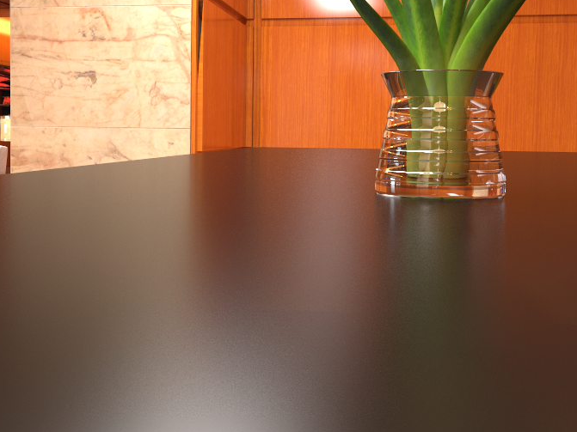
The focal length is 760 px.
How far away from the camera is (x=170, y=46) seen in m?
3.63

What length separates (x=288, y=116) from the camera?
4.70m

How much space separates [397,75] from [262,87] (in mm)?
4160

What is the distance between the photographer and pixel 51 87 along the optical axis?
3.74m

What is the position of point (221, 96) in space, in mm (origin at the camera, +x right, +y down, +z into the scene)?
(-361, -644, 4067)

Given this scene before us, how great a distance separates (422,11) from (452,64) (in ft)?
0.16

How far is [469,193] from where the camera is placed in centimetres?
59

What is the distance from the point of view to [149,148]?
3696mm

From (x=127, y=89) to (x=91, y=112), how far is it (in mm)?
220

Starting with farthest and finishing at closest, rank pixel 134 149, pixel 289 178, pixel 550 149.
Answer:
pixel 550 149
pixel 134 149
pixel 289 178

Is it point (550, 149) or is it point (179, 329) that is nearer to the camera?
point (179, 329)

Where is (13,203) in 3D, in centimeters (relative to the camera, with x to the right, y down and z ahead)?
(-19, -1, 51)

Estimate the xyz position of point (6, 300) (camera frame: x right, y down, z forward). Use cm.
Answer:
(-9, 3, 23)

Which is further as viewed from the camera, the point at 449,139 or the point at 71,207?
the point at 449,139

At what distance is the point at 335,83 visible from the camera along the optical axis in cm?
464

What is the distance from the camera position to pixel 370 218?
46cm

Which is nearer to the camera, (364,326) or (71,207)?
(364,326)

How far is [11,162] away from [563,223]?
3.71 metres

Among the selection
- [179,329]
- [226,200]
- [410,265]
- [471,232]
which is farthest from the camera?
[226,200]

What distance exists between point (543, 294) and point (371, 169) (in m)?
0.78

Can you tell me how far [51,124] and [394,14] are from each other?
3.40m

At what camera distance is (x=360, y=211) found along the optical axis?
0.50m

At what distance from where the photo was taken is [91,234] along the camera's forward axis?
0.37 m
